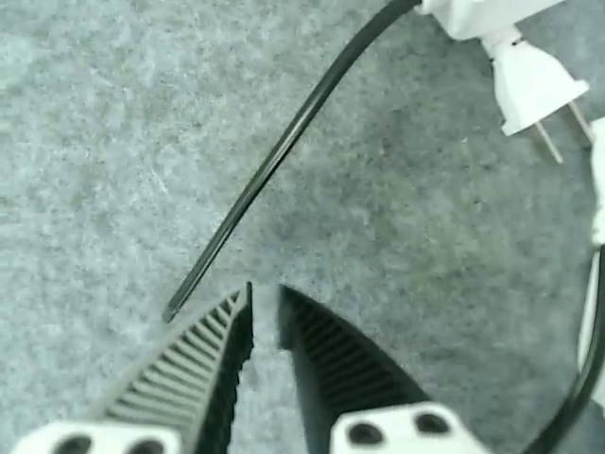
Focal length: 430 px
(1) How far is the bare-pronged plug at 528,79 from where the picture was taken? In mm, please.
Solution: Approx. 128 millimetres
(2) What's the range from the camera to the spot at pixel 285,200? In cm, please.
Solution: Approx. 14.6 centimetres
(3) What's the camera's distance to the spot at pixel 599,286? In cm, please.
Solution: Approx. 14.0 centimetres
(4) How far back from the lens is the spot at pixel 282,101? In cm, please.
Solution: Approx. 14.5 centimetres
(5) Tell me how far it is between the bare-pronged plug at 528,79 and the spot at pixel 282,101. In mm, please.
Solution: Approx. 76 millimetres
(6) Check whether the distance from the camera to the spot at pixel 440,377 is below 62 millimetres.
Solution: No
